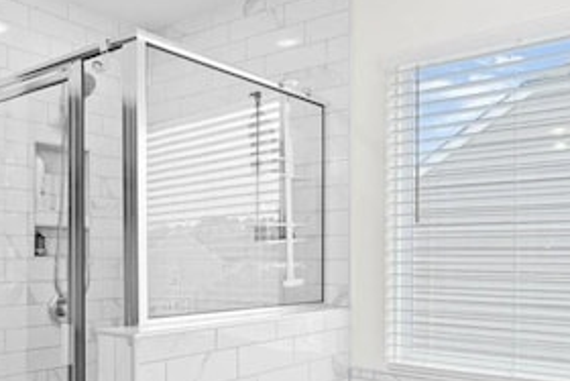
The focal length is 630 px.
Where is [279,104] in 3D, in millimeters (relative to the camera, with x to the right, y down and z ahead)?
(-29, -318, 2460)

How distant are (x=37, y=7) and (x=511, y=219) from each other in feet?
7.11

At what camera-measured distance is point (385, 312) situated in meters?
2.45

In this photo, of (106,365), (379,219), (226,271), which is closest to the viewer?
(106,365)

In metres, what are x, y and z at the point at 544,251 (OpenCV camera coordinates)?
(0.86, 0.22, 2.19)

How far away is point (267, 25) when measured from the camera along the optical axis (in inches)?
114

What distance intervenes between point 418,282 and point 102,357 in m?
1.25

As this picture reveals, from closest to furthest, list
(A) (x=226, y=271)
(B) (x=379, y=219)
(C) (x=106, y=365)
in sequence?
1. (C) (x=106, y=365)
2. (A) (x=226, y=271)
3. (B) (x=379, y=219)

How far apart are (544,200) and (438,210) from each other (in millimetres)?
358

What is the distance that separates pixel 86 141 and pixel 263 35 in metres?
1.17

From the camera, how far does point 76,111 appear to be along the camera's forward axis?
2053 mm

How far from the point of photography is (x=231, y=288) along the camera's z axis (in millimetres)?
2122

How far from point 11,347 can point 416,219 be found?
1.61 metres

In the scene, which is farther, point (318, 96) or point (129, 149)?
point (318, 96)

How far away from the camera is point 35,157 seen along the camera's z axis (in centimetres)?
218

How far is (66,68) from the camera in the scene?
6.82ft

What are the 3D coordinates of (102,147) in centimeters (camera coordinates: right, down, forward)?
(-58, -13, 196)

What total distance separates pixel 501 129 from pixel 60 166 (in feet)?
5.04

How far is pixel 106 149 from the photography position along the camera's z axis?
6.36 feet

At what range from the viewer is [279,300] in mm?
2338

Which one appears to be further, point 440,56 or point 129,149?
point 440,56

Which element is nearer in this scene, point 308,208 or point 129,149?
point 129,149

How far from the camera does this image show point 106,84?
6.42 feet
